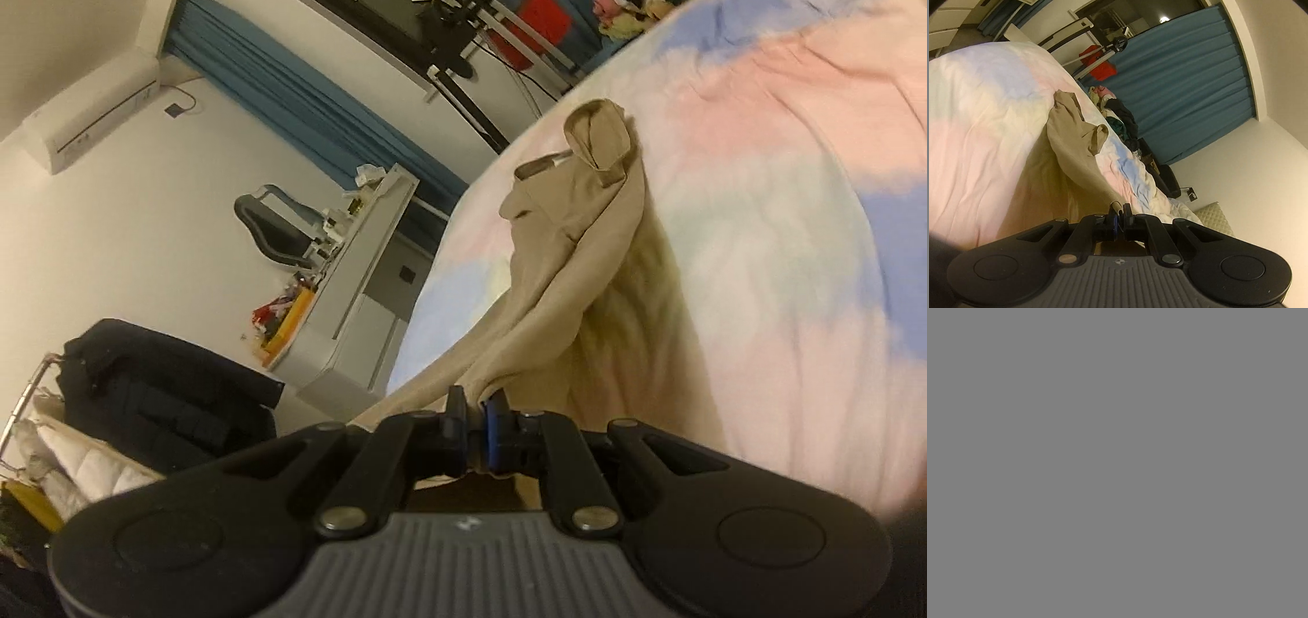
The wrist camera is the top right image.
Estimate how far from the lens the pastel bedcover seen at [983, 123] is. Use a full sentence.
Answer: From where the picture was taken, the pastel bedcover seen at [983, 123] is about 0.27m away.
nearer the camera? point [989, 227] or point [1227, 228]
Use a full sentence.
Answer: Between point [1227, 228] and point [989, 227], the nearer to the camera turns out to be point [989, 227].
Estimate depth: point [1162, 31]. Tell me briefly.
Answer: The camera depth at point [1162, 31] is 1.43m.
Point [1079, 47] — depth? Use a full sentence.
Answer: Seen from the camera, point [1079, 47] lies at a depth of 1.56m.
